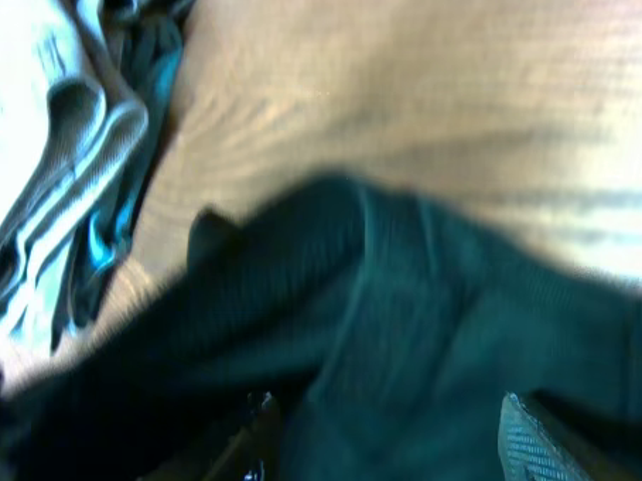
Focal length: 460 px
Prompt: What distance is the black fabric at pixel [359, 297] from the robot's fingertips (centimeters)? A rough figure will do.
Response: 7 centimetres

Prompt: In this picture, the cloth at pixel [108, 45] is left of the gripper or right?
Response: Left

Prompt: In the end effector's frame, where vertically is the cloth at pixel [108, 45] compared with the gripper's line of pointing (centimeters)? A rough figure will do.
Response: 7 centimetres up

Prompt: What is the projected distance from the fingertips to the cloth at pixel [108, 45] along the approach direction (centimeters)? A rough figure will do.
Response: 26 centimetres

